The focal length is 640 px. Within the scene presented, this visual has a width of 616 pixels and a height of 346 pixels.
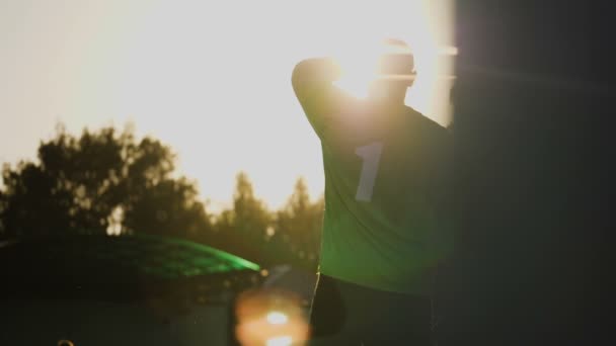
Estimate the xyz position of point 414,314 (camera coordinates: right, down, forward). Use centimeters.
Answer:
(33, 43, 197)

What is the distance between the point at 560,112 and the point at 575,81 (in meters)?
0.09

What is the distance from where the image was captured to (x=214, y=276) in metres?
12.1

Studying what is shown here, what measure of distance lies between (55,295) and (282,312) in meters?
8.82

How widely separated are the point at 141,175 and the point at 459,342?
60.0 metres

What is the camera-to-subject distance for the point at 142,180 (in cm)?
5909

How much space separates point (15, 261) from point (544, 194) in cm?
1212

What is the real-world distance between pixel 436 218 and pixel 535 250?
368mm

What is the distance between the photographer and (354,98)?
7.07ft

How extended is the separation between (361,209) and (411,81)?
0.46 m

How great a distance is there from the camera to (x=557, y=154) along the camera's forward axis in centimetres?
165

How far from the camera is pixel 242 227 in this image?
78.7 metres

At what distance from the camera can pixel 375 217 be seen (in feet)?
6.91

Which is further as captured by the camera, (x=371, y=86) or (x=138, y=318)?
(x=138, y=318)

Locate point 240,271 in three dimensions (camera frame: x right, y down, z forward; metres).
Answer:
(-1.30, 1.91, 12.46)

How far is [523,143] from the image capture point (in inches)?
66.4

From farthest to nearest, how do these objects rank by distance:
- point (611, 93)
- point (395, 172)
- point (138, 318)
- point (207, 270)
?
point (207, 270) > point (138, 318) > point (395, 172) > point (611, 93)

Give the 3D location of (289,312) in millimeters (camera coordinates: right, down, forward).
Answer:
(-533, 3959, 18312)

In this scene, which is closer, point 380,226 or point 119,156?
point 380,226

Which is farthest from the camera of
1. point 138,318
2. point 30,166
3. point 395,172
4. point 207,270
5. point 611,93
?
point 30,166

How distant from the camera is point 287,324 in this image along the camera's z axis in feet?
53.1

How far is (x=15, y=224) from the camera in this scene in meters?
53.0

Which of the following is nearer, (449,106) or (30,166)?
(449,106)
